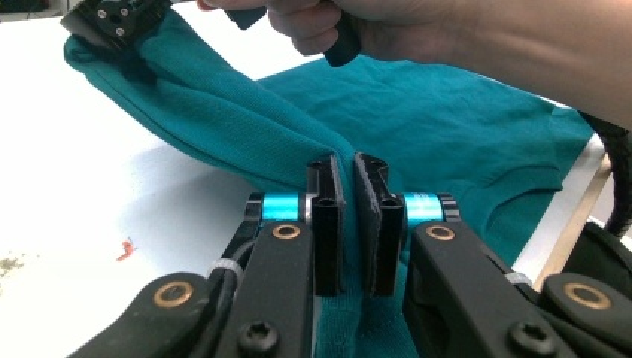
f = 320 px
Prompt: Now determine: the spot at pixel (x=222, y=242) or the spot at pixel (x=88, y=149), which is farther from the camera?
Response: the spot at pixel (x=88, y=149)

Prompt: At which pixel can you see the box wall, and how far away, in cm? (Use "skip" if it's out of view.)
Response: skip

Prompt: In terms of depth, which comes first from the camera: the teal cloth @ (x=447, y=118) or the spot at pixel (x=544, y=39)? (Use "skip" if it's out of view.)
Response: the spot at pixel (x=544, y=39)

